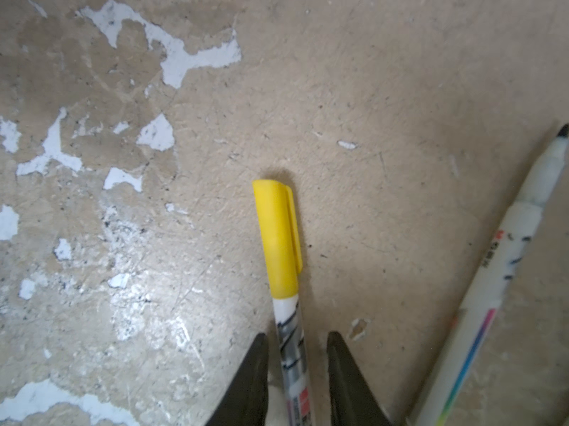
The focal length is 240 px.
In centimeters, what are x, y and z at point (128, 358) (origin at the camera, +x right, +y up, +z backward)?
(-6.4, -5.7, -10.3)

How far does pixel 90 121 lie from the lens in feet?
0.340

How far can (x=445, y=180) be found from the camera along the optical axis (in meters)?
0.094

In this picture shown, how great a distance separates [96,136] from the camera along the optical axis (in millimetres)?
103

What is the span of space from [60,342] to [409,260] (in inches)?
5.82

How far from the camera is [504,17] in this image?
9.3cm

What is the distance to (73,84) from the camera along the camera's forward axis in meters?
0.104

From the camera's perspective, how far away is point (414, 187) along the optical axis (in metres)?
0.095

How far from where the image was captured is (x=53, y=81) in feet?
0.343

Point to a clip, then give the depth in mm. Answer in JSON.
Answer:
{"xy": [278, 236], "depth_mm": 88}

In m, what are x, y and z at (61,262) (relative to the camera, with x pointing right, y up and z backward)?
(-0.093, -0.019, -0.105)

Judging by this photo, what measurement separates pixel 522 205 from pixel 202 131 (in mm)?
128

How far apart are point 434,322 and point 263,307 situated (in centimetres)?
6.9

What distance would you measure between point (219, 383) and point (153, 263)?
0.177 ft

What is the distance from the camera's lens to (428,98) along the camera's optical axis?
0.310ft
